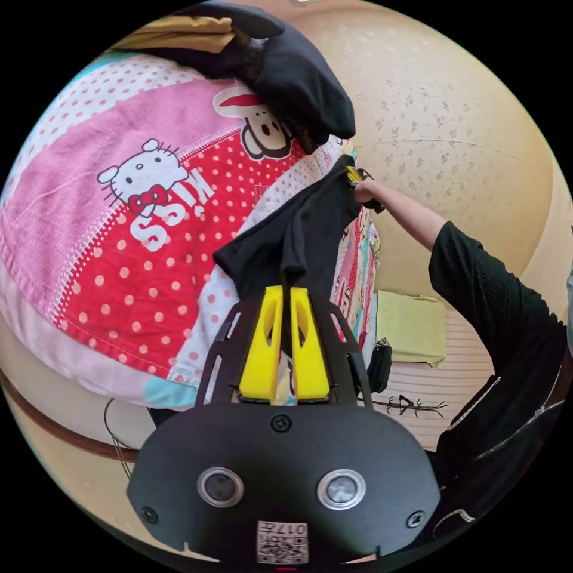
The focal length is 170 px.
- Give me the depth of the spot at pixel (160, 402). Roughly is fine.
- It's roughly 10 cm from the lens.
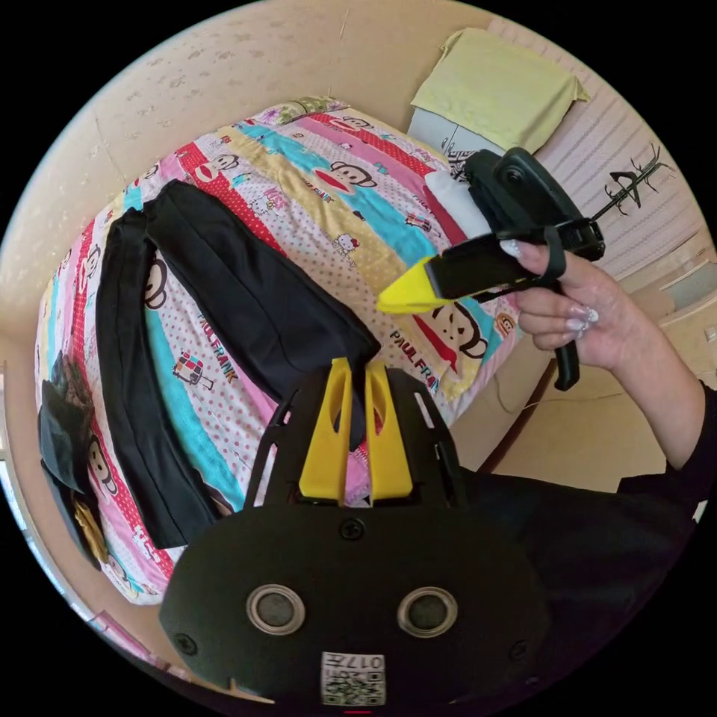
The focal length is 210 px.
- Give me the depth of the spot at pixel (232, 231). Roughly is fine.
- It's roughly 34 cm from the lens.
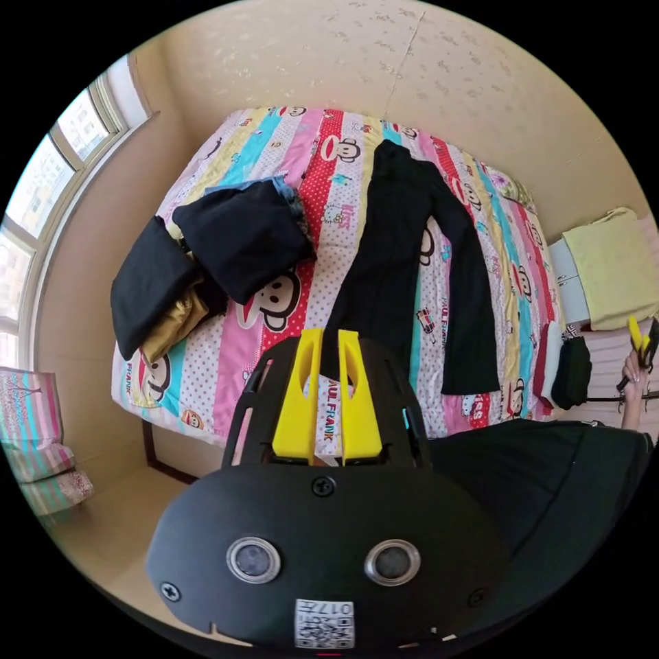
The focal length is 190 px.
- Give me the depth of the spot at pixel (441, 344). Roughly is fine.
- It's roughly 49 cm from the lens.
